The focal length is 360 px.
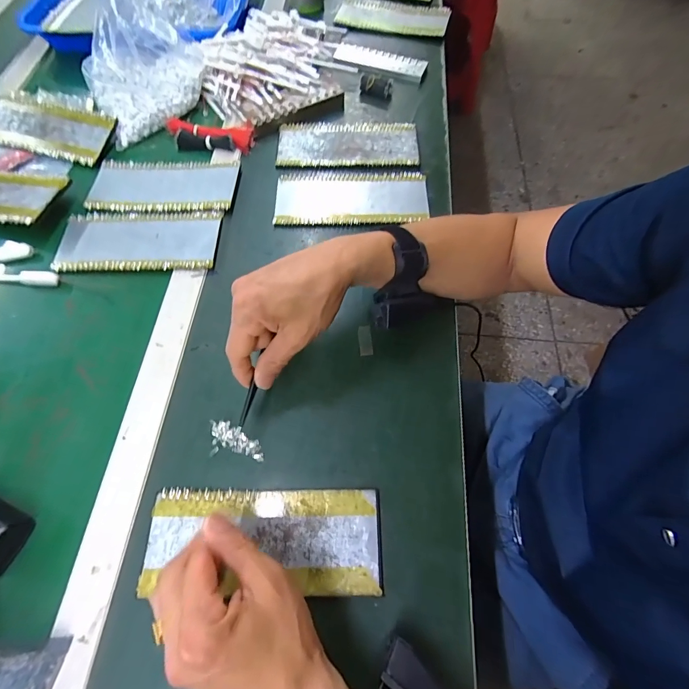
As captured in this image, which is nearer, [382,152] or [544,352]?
[382,152]

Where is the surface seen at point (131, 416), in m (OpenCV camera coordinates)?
(-0.216, 0.073, 0.363)

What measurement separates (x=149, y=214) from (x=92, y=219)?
0.239 feet

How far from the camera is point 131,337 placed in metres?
0.398

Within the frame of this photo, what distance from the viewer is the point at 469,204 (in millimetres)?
1535

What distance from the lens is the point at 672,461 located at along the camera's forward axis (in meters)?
0.221

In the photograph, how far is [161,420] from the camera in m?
0.366

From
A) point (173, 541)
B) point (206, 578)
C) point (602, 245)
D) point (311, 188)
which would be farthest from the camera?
point (311, 188)

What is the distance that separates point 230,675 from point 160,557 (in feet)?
0.444

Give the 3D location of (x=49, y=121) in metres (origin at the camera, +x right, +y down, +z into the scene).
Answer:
(-0.432, -0.327, 0.523)

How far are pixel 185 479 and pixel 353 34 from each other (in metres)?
0.749

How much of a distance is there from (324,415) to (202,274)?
22.9 centimetres

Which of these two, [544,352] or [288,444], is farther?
[544,352]

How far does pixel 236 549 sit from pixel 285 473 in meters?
0.094

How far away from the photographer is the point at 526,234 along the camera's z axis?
14.64 inches

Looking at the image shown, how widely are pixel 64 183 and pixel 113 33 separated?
235 mm

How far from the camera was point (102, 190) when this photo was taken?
49.0 cm

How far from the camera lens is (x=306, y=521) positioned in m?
0.318

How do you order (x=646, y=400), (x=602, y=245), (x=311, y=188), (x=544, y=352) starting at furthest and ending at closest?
(x=544, y=352), (x=311, y=188), (x=602, y=245), (x=646, y=400)

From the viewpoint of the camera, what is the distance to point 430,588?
1.007 feet

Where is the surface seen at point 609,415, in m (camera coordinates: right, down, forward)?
(0.214, 0.057, 0.289)

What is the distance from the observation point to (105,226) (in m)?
0.463
